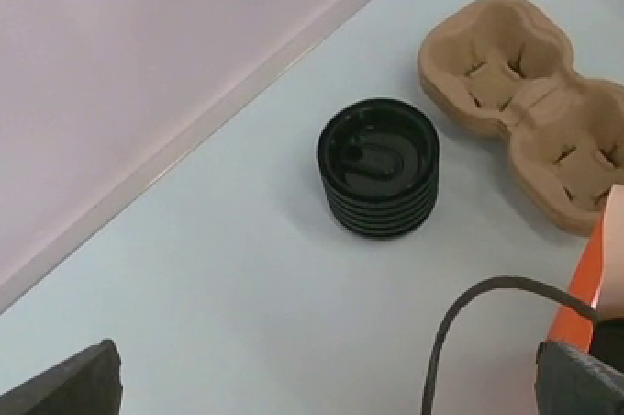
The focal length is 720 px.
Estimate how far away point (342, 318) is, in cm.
56.2
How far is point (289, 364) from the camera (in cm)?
55.6
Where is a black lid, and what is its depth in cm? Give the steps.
Pixel: (377, 147)
Edges: (378, 100), (378, 235)
Apparent size = 235 - 100 = 135 px
True size ~ 10.2 cm
Distance = focal length * true size / apparent size = 720 * 10.2 / 135 = 54.4 cm
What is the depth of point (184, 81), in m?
0.622
